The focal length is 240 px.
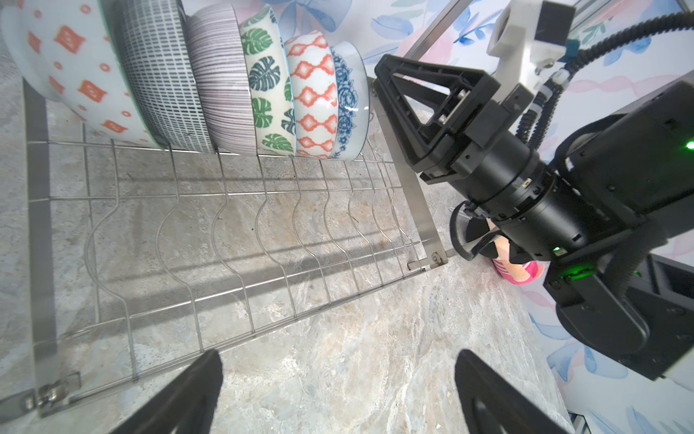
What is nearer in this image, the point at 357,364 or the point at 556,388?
the point at 357,364

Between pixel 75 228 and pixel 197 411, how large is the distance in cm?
20.9

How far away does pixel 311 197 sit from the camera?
0.326m

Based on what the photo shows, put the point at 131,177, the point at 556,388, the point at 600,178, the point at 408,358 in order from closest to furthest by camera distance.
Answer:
the point at 600,178
the point at 131,177
the point at 408,358
the point at 556,388

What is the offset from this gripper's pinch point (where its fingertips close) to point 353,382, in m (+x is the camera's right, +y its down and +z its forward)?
(0.014, 0.119, 0.181)

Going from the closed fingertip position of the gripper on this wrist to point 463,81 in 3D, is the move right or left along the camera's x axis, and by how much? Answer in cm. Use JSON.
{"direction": "right", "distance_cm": 9.1}

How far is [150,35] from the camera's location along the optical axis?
14.6cm

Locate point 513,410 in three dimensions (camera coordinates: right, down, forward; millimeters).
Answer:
(46, 47, 65)

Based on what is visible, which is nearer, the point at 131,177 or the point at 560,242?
the point at 560,242

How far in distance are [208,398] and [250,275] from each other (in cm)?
17.7

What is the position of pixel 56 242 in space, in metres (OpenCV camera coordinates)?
(-0.218, 0.014, 0.185)

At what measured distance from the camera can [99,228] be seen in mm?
201

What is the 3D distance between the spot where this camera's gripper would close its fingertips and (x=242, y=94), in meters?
0.177

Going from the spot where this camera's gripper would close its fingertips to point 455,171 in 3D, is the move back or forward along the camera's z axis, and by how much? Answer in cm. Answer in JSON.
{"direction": "forward", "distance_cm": 8.4}

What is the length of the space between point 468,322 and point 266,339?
349 mm

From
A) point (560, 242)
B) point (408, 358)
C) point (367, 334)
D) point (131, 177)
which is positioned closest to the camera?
point (560, 242)

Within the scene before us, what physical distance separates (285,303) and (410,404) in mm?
202

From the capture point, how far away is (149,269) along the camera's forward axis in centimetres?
21.0

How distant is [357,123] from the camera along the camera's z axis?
0.243 metres

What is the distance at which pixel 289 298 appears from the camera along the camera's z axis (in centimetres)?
26.6

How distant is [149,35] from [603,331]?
352 millimetres

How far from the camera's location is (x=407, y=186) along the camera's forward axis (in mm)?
363

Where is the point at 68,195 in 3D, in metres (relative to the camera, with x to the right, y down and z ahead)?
(-0.222, -0.021, 0.197)

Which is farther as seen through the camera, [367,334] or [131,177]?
[367,334]

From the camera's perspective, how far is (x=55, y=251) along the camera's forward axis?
183 millimetres

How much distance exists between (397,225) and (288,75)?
27.5cm

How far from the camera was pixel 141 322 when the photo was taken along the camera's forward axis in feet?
0.645
